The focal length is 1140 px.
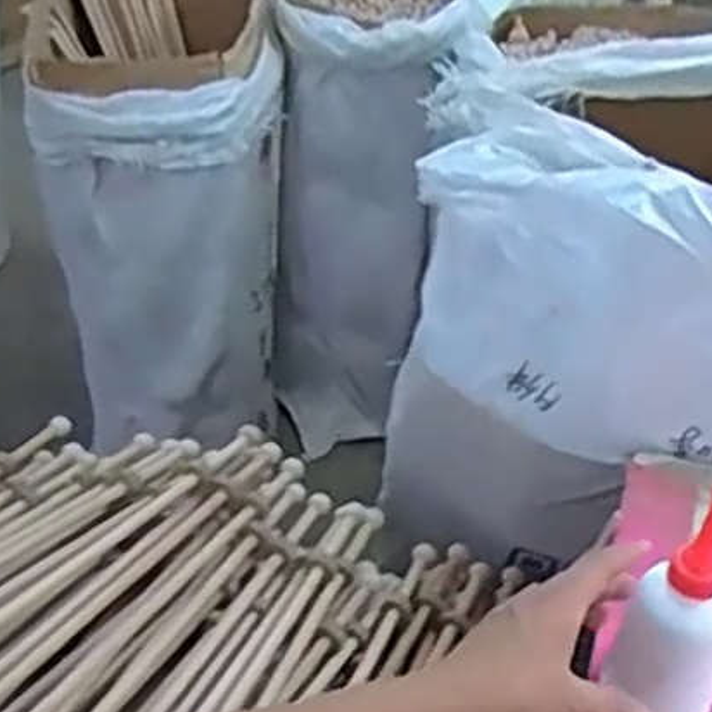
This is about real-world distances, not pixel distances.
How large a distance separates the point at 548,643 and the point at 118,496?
468 mm

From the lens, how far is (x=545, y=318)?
32.33 inches

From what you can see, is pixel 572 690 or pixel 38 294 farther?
pixel 38 294

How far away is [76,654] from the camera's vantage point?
0.818m

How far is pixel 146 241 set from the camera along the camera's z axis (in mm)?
1445

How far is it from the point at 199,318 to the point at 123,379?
14.6 centimetres

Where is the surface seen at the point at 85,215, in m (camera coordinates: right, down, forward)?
(-0.331, -0.173, 1.441)

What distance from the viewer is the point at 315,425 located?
1748 mm

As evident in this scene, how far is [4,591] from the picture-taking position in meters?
0.853

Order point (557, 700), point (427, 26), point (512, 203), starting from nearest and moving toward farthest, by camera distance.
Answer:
point (557, 700), point (512, 203), point (427, 26)

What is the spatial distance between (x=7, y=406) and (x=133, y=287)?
0.484m

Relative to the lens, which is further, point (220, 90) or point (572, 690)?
point (220, 90)

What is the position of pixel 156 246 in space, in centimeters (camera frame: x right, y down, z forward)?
(-24.6, -13.5, 144.2)

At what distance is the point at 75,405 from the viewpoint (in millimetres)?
1854

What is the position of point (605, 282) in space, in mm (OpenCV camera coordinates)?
(175, -51, 787)

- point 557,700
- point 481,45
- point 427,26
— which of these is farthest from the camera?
point 427,26

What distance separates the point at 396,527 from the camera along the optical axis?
107.4 cm

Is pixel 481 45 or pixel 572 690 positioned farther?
pixel 481 45

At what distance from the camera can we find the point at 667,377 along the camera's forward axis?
78.6 cm

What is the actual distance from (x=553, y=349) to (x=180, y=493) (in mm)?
315

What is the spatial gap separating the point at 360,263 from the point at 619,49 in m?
0.621

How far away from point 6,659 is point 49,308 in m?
1.210

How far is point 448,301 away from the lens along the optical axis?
0.871 meters
